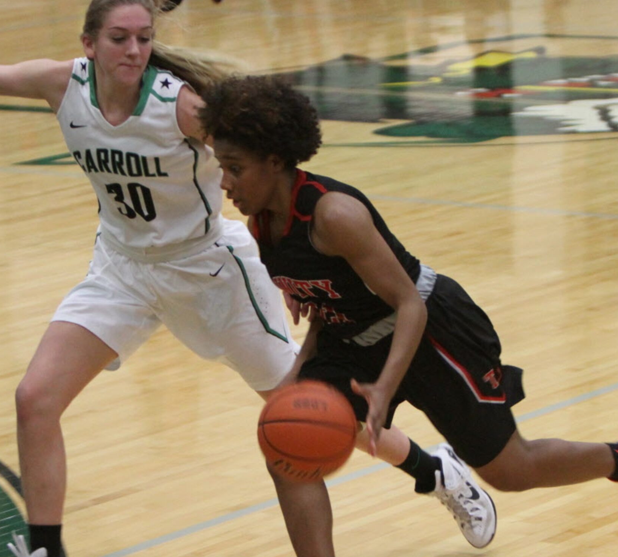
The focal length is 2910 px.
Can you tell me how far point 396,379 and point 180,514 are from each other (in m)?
2.46

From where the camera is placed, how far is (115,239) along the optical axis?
25.9 feet

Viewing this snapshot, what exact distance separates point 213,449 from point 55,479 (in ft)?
7.85

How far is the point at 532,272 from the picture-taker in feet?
43.5

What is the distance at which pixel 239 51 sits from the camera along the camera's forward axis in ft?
91.2

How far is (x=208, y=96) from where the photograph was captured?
259 inches

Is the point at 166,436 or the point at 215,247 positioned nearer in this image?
the point at 215,247

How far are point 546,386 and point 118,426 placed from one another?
153 cm

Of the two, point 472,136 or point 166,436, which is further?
point 472,136

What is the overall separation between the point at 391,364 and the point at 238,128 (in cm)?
62

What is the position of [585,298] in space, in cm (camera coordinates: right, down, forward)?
(118, 8, 1245)

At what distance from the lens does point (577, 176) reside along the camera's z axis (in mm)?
16906

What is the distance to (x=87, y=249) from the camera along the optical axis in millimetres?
15103

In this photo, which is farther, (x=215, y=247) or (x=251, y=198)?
(x=215, y=247)

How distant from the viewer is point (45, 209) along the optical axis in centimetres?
1698

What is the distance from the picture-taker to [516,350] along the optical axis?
11.2 metres

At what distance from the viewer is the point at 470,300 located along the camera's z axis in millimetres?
7128

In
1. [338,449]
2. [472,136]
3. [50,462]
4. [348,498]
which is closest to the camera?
[338,449]

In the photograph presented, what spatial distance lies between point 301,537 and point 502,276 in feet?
21.8

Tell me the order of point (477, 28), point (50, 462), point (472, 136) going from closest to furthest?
point (50, 462)
point (472, 136)
point (477, 28)

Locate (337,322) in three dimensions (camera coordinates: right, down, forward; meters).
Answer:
(0.07, 0.10, 6.86)

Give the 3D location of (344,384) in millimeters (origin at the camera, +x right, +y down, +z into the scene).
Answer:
(83, 246, 6780)

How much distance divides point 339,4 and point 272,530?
26.2m
